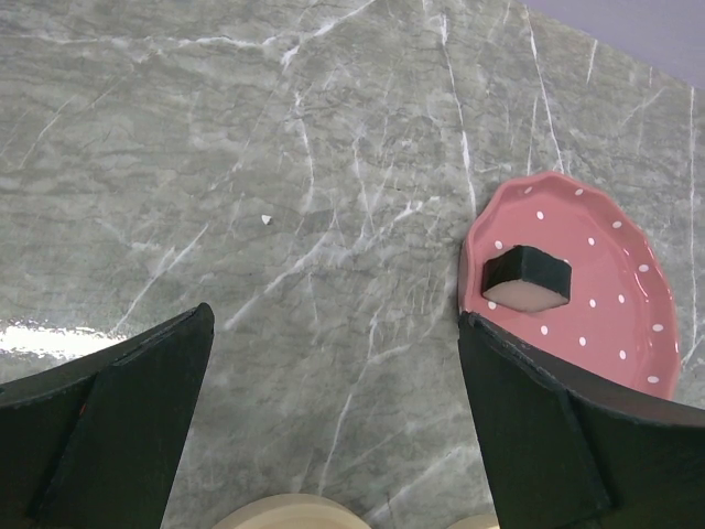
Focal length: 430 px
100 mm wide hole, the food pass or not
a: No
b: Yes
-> b
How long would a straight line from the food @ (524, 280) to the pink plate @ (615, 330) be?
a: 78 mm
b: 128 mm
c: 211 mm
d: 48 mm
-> b
